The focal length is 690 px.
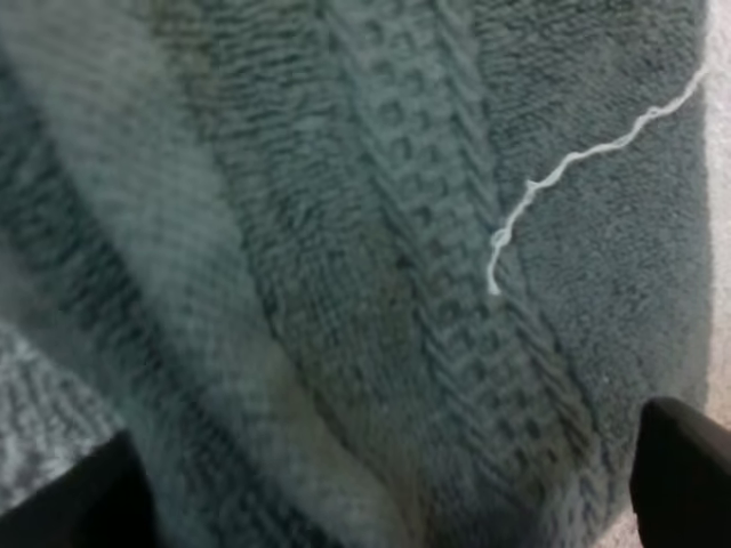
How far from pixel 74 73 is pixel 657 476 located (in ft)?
0.28

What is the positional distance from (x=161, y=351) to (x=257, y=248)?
0.02 metres

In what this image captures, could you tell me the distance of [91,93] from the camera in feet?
0.25

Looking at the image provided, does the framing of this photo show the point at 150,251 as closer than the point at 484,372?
Yes

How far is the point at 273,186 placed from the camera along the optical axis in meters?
0.09

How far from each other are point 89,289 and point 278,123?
32mm

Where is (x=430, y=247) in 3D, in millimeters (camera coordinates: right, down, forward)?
(7, -6, 104)

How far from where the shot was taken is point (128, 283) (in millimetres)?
80

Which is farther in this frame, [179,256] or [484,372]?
[484,372]

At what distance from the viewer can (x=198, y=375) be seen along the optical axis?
3.27 inches

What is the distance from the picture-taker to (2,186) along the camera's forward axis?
75mm

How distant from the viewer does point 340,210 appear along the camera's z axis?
0.320ft

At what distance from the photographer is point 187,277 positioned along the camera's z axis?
3.24 inches

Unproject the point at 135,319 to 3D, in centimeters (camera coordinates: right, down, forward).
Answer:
(-2.8, 0.4, 8.1)

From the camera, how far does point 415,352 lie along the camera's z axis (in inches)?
4.13

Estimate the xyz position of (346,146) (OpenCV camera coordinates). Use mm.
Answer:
(-5, -19, 97)

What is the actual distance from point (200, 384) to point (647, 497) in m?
0.06

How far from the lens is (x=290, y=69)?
0.09 metres
